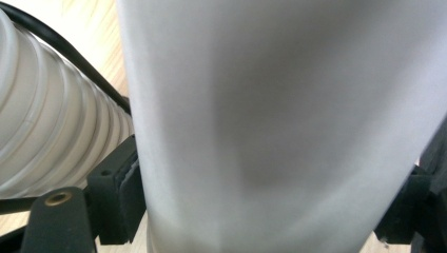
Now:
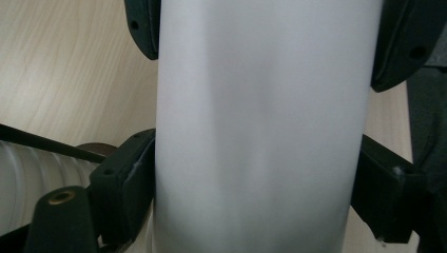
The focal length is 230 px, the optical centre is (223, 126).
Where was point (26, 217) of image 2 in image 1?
[65, 130]
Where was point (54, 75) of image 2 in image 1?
[88, 26]
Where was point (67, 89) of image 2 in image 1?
[99, 41]
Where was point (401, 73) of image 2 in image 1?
moved
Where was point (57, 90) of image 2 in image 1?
[88, 40]
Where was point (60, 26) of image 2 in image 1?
out of view
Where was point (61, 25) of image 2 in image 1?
out of view
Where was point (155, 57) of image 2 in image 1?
moved
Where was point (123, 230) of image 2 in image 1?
on the gripper
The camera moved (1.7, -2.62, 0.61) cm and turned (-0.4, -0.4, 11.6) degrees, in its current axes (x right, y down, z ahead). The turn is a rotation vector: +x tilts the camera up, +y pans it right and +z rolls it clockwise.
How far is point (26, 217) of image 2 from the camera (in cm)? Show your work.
Match in image 1: (65, 130)
Lens distortion: small
With the camera's turn undone = (65, 130) rotated by (0.4, 0.4, -11.6) degrees = (71, 160)
Shift in y = 160 − 217 = -57 px
Pixels from centre = 160 − 126 = 34 px
Depth = (focal length × move down − pixels from centre × move ahead) ÷ shift = (230 × (-2.62) − 34 × 0.61) ÷ (-57) = (-602.6 − 20.74) ÷ (-57) = -623.34 ÷ (-57) = 10.9 cm
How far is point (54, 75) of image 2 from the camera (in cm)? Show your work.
Match in image 1: (88, 26)
Lens distortion: small
With the camera's turn undone = (88, 26) rotated by (0.4, 0.4, -11.6) degrees = (72, 54)
Shift in y = 54 − 75 = -21 px
Pixels from centre = 54 − 126 = -72 px
Depth = (focal length × move down − pixels from centre × move ahead) ÷ shift = (230 × (-2.62) − (-72) × 0.61) ÷ (-21) = (-602.6 − (-43.92)) ÷ (-21) = -558.68 ÷ (-21) = 26.6 cm
